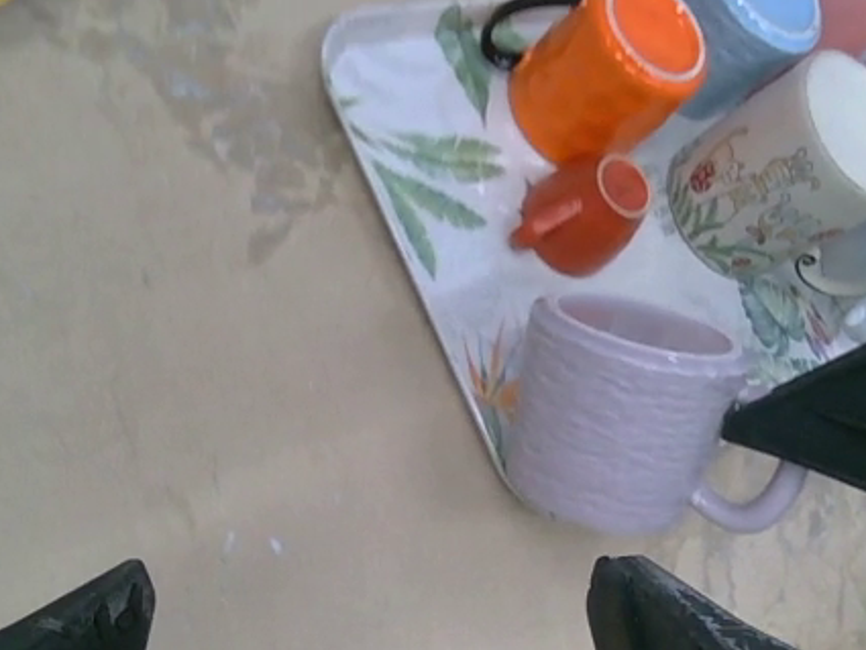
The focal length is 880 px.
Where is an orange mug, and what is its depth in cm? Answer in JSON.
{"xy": [581, 217], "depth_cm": 48.0}
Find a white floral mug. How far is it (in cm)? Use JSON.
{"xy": [797, 168], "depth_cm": 49.8}
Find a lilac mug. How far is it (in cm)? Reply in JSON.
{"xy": [628, 369], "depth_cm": 35.6}
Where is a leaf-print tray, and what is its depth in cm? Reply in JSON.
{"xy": [449, 161], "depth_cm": 50.1}
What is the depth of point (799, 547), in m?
0.57
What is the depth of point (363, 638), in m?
0.41
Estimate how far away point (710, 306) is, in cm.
57.4
